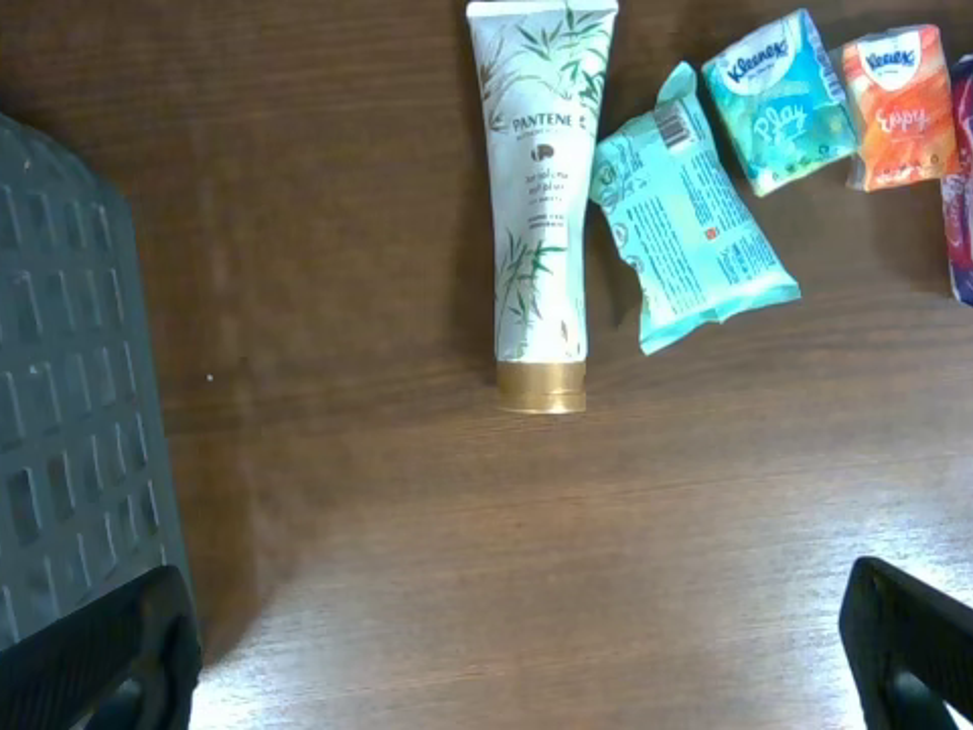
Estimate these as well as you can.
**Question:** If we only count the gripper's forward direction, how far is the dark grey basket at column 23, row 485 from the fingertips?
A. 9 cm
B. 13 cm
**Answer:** B.

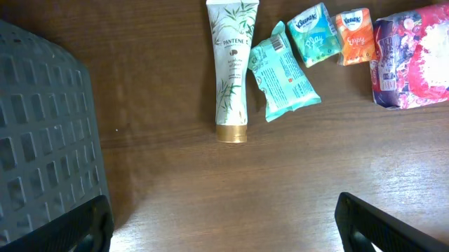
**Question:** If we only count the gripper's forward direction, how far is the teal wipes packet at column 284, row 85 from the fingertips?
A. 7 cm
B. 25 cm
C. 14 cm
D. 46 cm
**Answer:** B.

